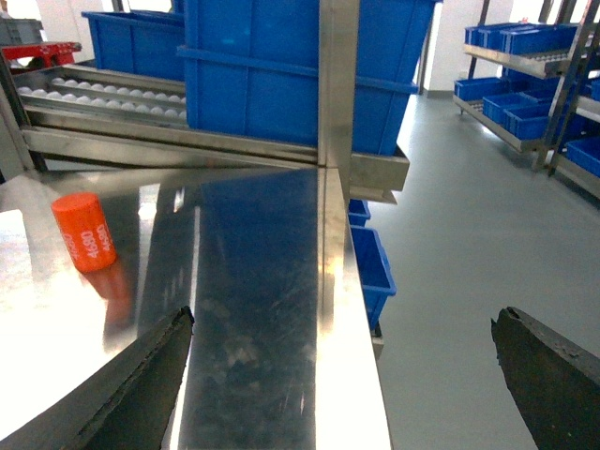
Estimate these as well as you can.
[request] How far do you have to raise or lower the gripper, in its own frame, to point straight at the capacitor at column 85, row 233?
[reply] 0.141 meters down
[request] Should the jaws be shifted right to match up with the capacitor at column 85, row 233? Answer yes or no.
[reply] No
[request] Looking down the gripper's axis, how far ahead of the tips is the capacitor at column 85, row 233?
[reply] 0.280 meters
